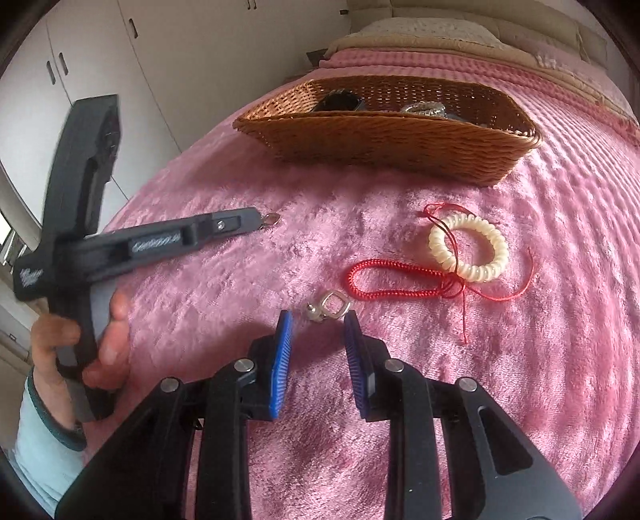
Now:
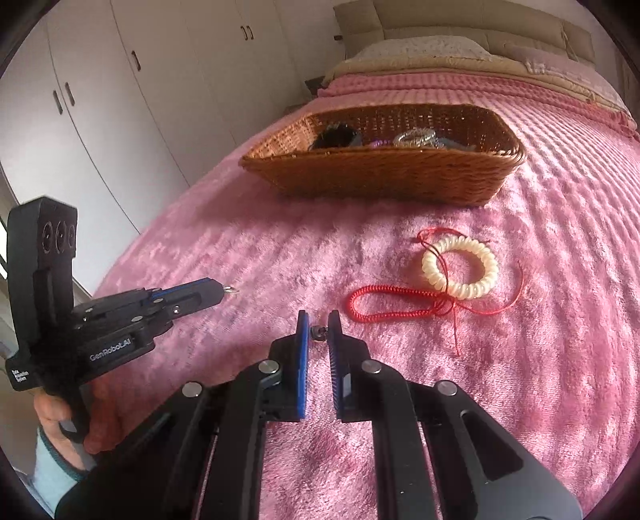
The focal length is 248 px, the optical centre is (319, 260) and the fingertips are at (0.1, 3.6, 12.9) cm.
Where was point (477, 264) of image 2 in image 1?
[486, 246]
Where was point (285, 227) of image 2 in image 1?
[279, 193]
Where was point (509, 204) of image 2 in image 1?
[518, 188]
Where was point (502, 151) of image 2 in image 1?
[518, 132]
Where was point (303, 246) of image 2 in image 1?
[298, 213]
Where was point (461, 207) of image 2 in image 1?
[469, 185]
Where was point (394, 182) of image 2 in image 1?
[400, 152]
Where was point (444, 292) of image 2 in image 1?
[453, 272]
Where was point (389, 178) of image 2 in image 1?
[395, 147]
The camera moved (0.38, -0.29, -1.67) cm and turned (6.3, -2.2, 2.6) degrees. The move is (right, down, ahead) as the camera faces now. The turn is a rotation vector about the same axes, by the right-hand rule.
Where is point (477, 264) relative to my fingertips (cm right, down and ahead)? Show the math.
In image 1: (486, 246)
Lens distortion: too large to triangulate
Depth by eye ≈ 14.8 cm
Right of the camera ≈ 11.1 cm
Down from the camera ≈ 0.3 cm
Offset = (right, down, depth) - fingertips = (11.1, 0.3, 14.8) - (0.1, 3.6, 12.9) = (11.0, -3.3, 1.9) cm
Is that point where the fingertips would close? no
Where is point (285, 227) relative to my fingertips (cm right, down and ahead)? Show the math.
In image 1: (279, 193)
Lens distortion: small
Corrected for the turn = (279, 193) rotated by (-6.3, 2.2, -2.6) degrees = (287, 223)
Shift in y = 223 - 227 = -4 px, too small to triangulate
Depth by eye ≈ 23.9 cm
Right of the camera = (x - centre x) * depth / focal length = (285 - 319) * 23.9 / 248 = -3.3 cm
Down from the camera = (y - centre y) * depth / focal length = (227 - 260) * 23.9 / 248 = -3.2 cm
Offset = (right, down, depth) - fingertips = (-3.3, -3.2, 23.9) - (0.1, 3.6, 12.9) = (-3.4, -6.8, 11.0) cm
Is that point where the fingertips would close? no
